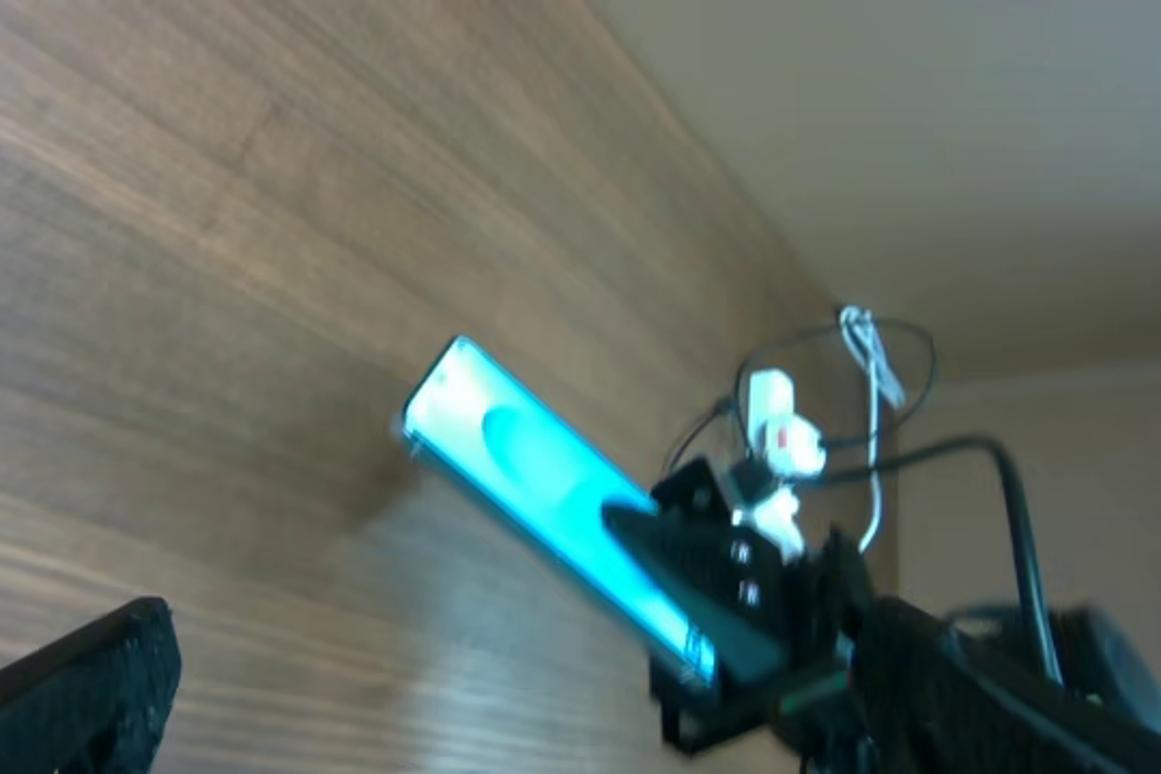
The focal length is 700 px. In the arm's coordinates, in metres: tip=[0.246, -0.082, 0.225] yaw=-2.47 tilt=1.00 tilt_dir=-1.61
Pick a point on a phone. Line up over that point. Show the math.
Phone: pixel (480, 426)
Spot straight below the gripper: (64, 577)
Offset right in the picture: about 0.093 m
Offset up in the picture: about 0.055 m
Picture right, in the arm's axes = (cos(yaw), sin(yaw)) = (cos(-2.47), sin(-2.47)) = (-0.783, -0.622)
Picture up, in the arm's axes = (-sin(yaw), cos(yaw)) = (0.622, -0.783)
Move = offset right * picture right + offset up * picture up = 0.093 * (-0.783, -0.622) + 0.055 * (0.622, -0.783) = (-0.039, -0.101) m
New position = tip + move = (0.246, -0.082) + (-0.039, -0.101) = (0.207, -0.183) m
Length of the move = sqrt((-0.039)^2 + (-0.101)^2) = 0.108 m
Lined up before the move (within 0.02 m)? 0.108 >= 0.02, so no
